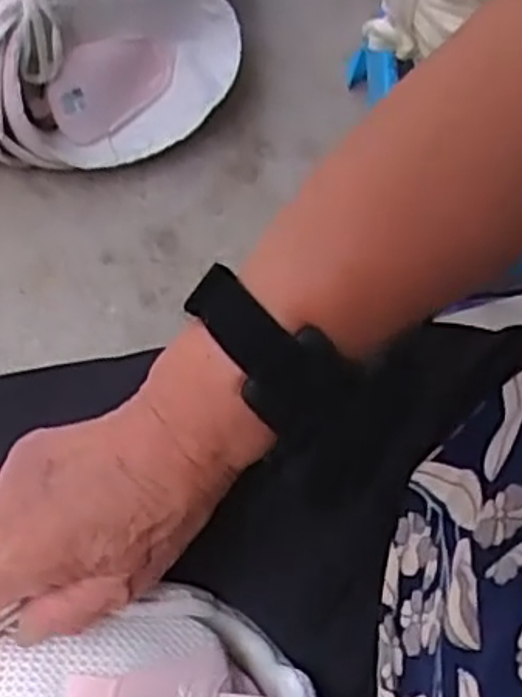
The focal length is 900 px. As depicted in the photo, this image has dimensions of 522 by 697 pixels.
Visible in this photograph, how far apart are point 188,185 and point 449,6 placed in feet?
1.257

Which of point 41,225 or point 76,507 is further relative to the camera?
point 41,225

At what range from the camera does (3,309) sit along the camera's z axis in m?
0.831

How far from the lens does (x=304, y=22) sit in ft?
3.822

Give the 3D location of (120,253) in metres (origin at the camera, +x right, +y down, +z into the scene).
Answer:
(-0.139, -0.091, 0.873)

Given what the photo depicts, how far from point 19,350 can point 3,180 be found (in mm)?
184

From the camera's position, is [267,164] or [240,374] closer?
[240,374]

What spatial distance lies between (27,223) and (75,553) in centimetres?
61.2

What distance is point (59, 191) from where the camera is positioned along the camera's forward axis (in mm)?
892

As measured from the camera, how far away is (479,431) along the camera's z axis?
364mm

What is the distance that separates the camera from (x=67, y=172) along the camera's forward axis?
2.909ft

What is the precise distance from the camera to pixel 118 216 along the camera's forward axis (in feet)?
2.937

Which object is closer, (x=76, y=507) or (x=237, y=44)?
(x=76, y=507)

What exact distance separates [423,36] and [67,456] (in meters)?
0.405

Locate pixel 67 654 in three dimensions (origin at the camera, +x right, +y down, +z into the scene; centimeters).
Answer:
(-7.8, 12.3, 34.3)

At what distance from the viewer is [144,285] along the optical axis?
0.855 m

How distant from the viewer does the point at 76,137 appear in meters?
0.876

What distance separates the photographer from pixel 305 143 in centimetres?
91.9

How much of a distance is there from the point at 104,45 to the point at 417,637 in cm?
66.7

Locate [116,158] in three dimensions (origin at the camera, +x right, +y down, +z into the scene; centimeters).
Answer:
(-14.3, -18.3, 88.9)

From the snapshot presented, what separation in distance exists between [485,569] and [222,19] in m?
0.693
